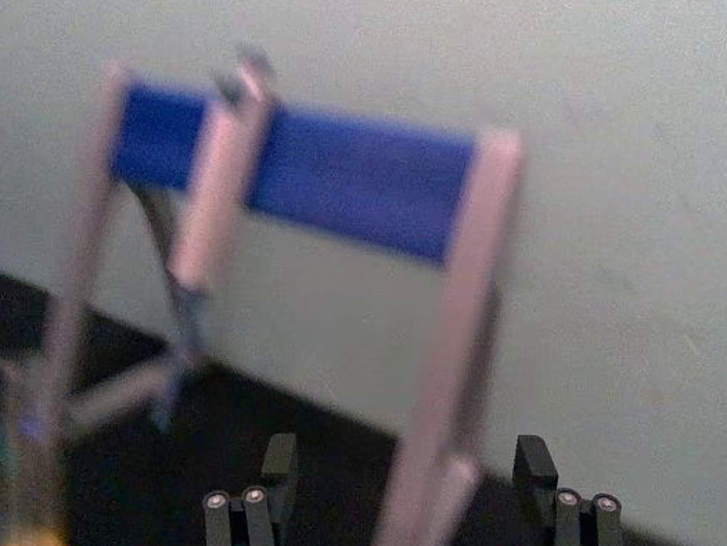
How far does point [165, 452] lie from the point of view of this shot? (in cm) Roughly 42.7 centimeters from the viewpoint.
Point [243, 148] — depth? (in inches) Close to 12.3 inches.
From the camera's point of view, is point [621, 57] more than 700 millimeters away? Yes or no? no
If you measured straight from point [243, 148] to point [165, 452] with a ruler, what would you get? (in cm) My estimate is 25.5 centimeters.
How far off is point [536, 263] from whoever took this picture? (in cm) It's roughly 38.7 centimeters from the lens.
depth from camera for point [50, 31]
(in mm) Depth: 550 millimeters.
